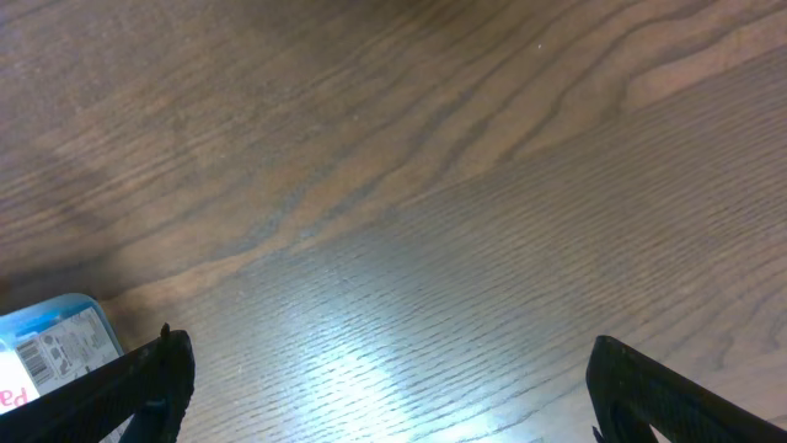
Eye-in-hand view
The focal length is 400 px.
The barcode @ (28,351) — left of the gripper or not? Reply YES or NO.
YES.
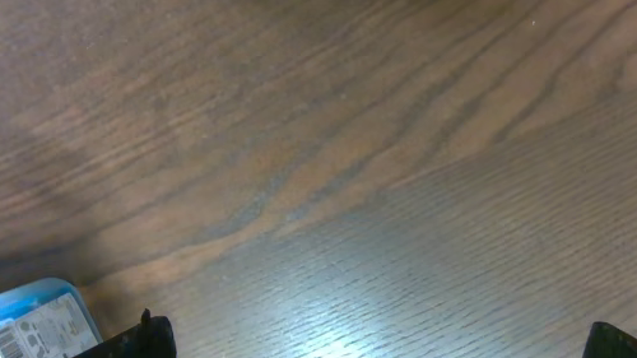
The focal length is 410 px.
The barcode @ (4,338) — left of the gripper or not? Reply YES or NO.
YES.
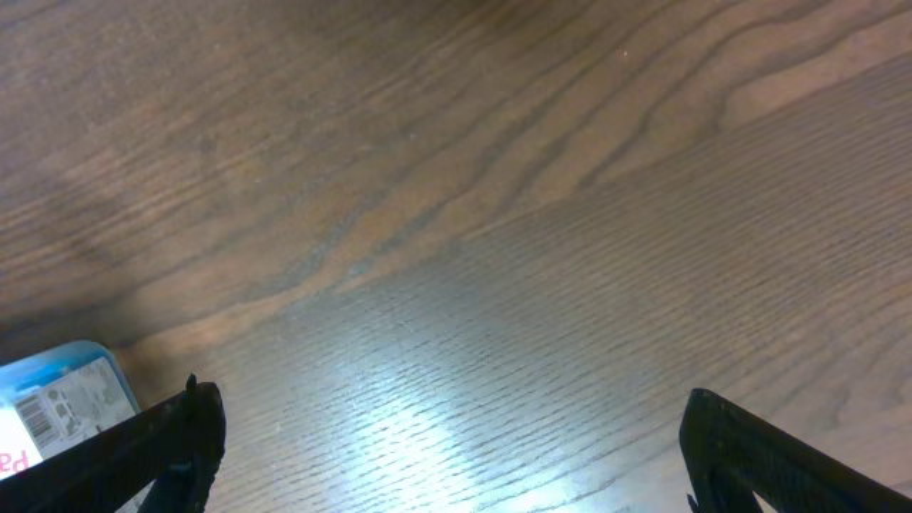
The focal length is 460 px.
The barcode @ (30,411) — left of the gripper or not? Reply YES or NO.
YES.
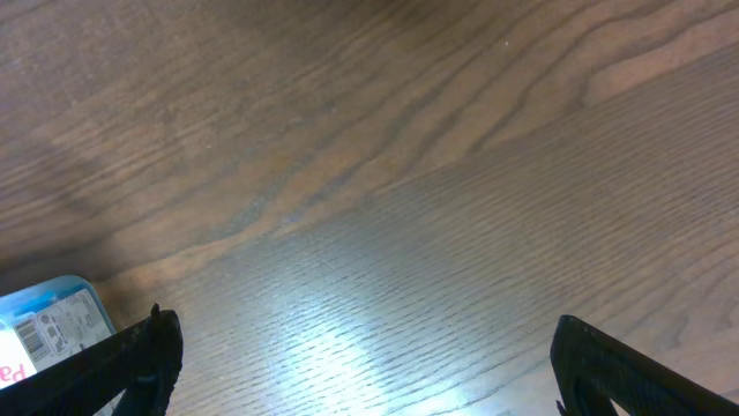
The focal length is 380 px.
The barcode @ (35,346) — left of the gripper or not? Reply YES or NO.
YES.
